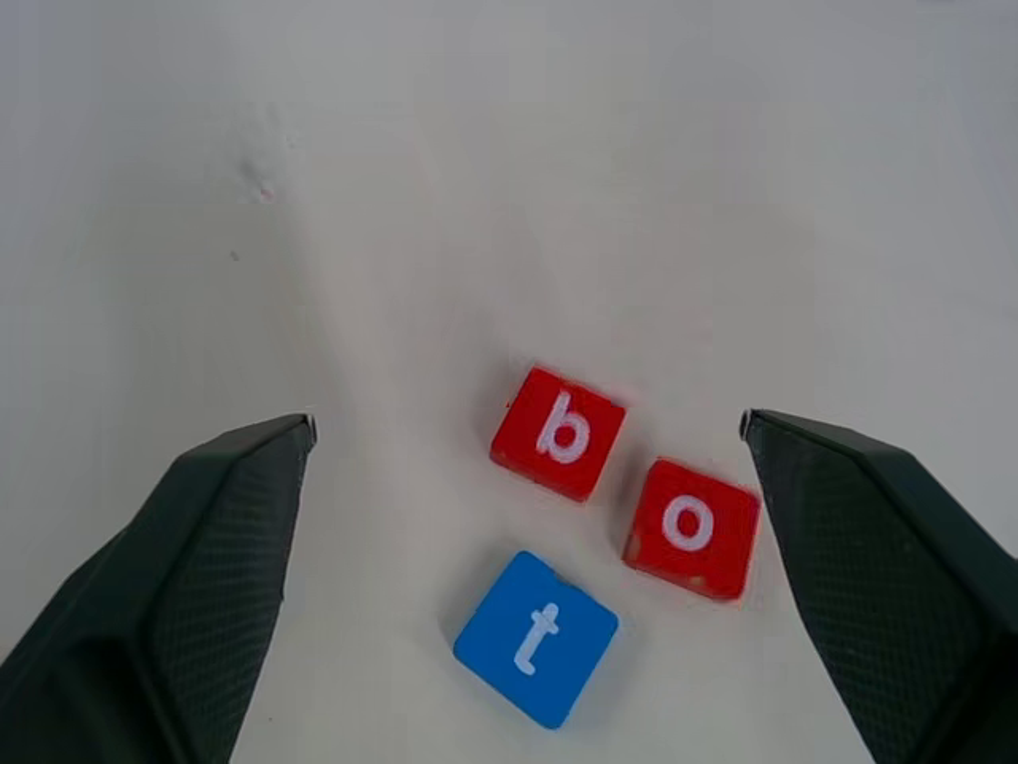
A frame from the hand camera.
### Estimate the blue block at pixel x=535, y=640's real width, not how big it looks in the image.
The estimated width of the blue block at pixel x=535, y=640 is 3.3 centimetres.

